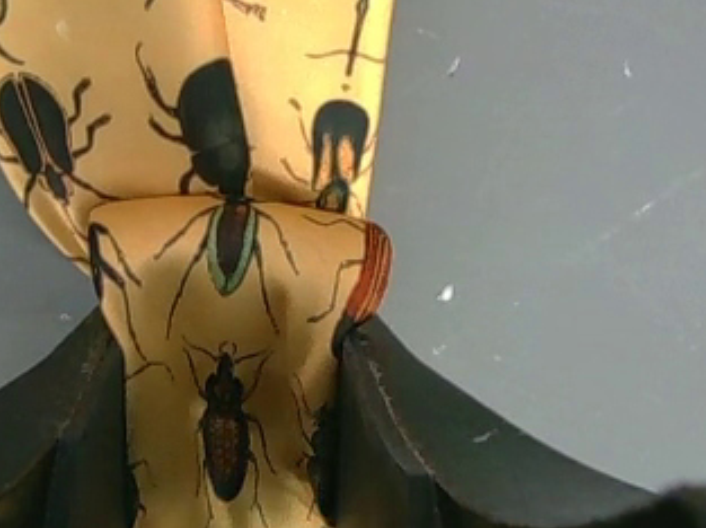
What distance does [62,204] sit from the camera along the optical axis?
12.1 cm

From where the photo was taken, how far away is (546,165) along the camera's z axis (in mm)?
144

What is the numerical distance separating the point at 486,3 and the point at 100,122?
5.5 cm

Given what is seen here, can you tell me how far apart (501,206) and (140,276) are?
6.2 cm

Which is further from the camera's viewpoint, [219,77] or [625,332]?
[625,332]

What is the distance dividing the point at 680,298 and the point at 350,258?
0.08m

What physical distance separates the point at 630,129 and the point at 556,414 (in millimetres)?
68

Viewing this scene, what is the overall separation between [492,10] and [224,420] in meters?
0.07

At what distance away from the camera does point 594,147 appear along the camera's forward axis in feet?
0.47

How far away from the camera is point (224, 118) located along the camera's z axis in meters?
0.12

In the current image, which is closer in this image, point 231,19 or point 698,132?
point 231,19

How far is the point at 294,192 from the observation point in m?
0.13

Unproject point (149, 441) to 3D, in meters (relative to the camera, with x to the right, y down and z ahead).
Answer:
(-0.029, 0.025, 0.123)

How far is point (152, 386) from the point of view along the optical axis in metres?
0.12

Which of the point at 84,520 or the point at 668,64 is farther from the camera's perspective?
the point at 668,64

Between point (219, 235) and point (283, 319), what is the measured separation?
1.4 centimetres

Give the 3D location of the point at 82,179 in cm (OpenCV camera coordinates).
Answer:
(-3.7, -1.2, 11.8)

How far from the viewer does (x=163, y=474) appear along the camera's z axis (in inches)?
4.95

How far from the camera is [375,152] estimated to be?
0.445ft

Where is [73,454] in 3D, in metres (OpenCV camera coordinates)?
(-0.027, 0.019, 0.085)

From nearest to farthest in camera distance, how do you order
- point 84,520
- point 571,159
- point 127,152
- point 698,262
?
1. point 84,520
2. point 127,152
3. point 571,159
4. point 698,262

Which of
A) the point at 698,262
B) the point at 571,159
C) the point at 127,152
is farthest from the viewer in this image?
the point at 698,262

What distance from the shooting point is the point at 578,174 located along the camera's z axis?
146mm
